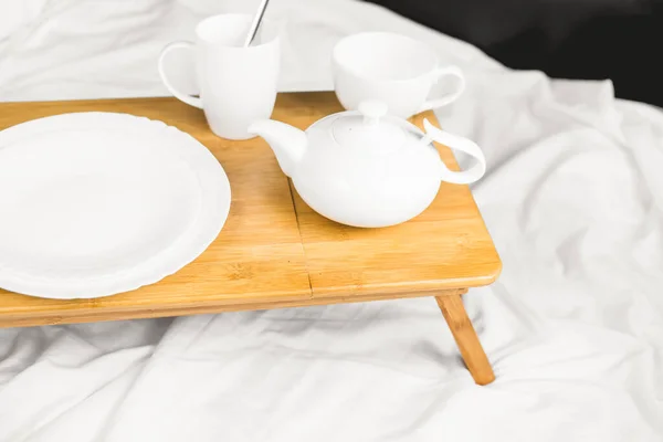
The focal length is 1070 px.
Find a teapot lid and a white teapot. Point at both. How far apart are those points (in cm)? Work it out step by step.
Teapot lid: at (369, 127), depth: about 97.7 cm
White teapot: at (366, 164), depth: about 96.5 cm
Difference across the image: about 3.4 cm
Depth difference = 97.7 - 96.5 = 1.2 cm
Straight-line distance = sqrt(difference across the image^2 + depth difference^2) = sqrt(3.4^2 + 1.2^2) = 3.6 cm
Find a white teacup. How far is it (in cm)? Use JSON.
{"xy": [390, 73], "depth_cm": 114.7}
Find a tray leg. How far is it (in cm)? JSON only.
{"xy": [466, 338], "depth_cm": 106.2}
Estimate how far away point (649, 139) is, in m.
1.319
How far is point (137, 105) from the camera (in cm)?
114.0
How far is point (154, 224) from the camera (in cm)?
97.4
